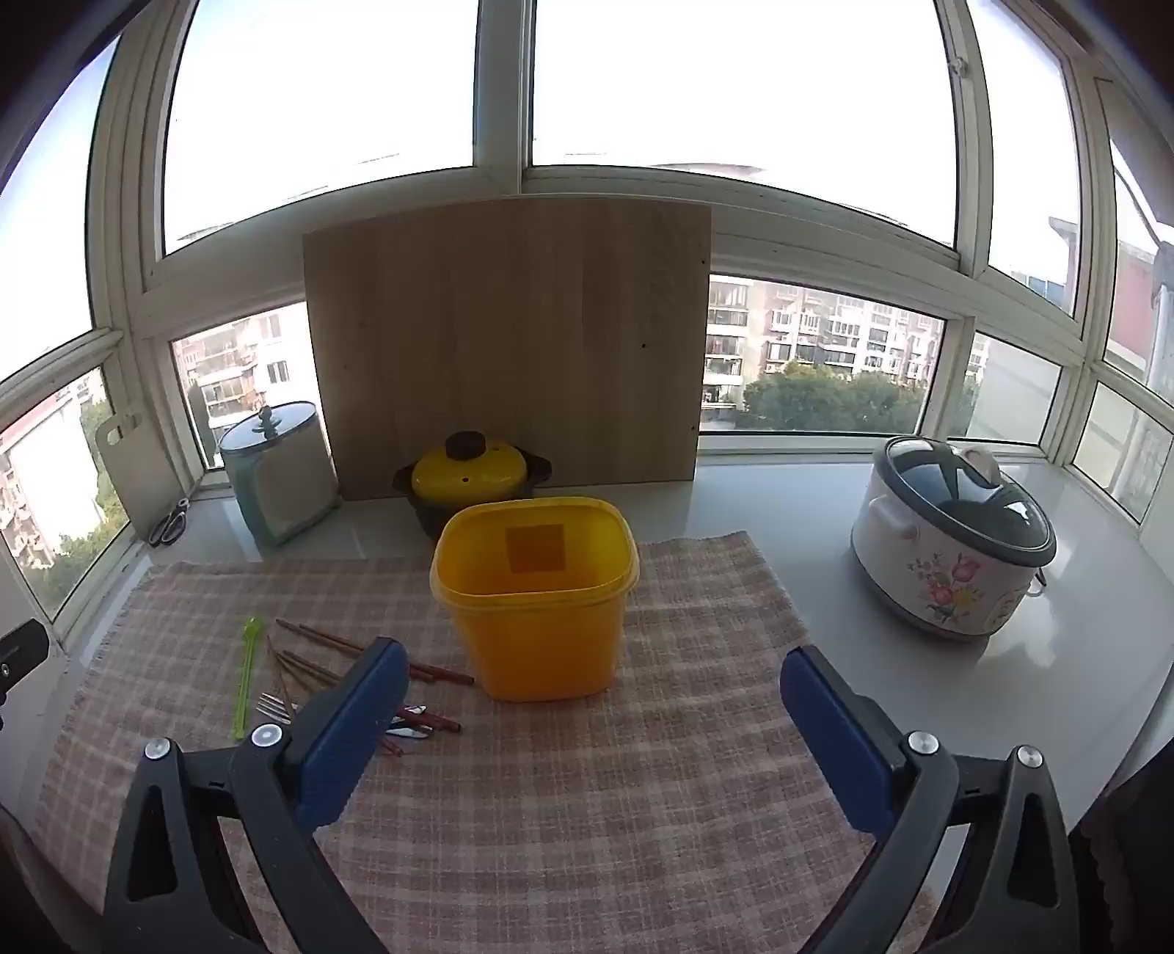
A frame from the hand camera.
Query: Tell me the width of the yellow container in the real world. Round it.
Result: 12 cm
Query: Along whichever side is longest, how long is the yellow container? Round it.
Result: 17 cm
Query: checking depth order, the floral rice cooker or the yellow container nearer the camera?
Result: the yellow container
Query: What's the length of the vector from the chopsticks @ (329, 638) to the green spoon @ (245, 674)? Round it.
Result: 11 cm
